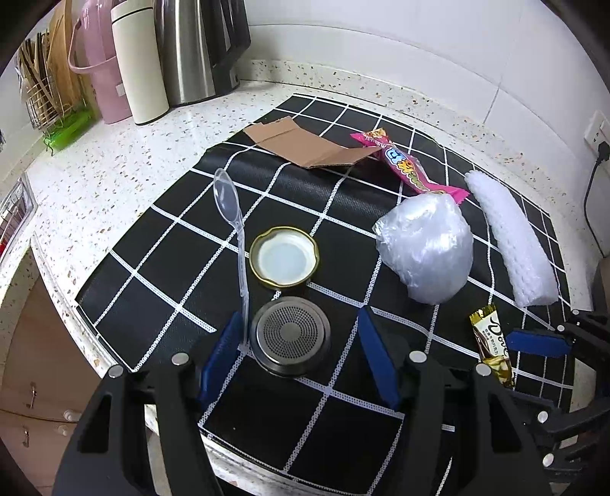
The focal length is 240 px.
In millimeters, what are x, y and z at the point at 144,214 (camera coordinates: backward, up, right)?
(-161, 35, -131)

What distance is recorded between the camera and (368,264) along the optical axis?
5.75 inches

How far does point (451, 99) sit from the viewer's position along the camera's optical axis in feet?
0.84

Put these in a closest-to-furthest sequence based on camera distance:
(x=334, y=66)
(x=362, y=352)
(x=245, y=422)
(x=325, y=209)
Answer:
(x=245, y=422) < (x=362, y=352) < (x=325, y=209) < (x=334, y=66)

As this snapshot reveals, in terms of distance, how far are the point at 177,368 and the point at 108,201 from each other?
0.21 metres

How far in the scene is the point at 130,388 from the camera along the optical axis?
0.184ft

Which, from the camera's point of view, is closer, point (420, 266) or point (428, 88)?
point (420, 266)

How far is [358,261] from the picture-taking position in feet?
0.48

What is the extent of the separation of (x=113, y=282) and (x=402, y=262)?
191 millimetres

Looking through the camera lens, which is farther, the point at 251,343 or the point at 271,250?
the point at 271,250

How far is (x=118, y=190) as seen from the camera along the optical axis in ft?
0.60

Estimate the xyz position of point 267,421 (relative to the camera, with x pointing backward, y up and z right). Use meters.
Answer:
(-0.095, -0.082, -0.017)

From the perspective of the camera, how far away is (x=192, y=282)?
13.5cm

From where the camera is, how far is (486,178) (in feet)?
0.60

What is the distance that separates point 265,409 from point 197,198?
15.8 centimetres

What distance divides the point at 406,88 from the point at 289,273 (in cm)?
35.7

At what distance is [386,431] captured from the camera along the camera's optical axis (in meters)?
0.09

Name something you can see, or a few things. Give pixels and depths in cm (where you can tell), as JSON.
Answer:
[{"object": "clear plastic spoon", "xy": [227, 198]}, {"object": "round metal strainer lid", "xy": [290, 333], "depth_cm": 11.0}, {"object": "checked mat", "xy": [343, 439], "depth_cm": 8.9}]
